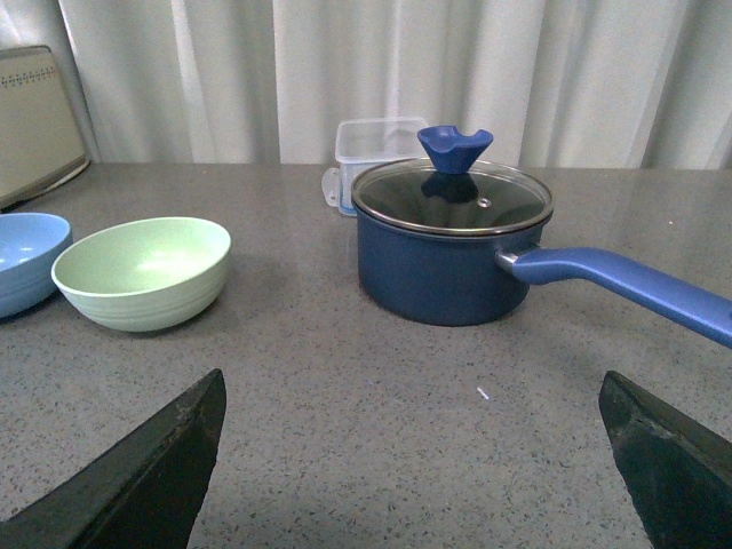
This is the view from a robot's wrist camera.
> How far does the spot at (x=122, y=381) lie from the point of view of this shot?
Somewhere near 31.6 centimetres.
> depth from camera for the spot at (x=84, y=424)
Close to 28.4 centimetres.
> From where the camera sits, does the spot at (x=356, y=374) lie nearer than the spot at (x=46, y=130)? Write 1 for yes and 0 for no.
1
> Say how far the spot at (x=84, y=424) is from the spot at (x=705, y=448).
~32.0 centimetres
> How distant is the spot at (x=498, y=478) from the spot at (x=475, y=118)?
I'd say 59.2 centimetres.
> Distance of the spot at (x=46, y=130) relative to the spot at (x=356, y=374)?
Around 61.3 centimetres.
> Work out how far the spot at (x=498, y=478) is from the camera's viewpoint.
Approximately 24.9 centimetres.
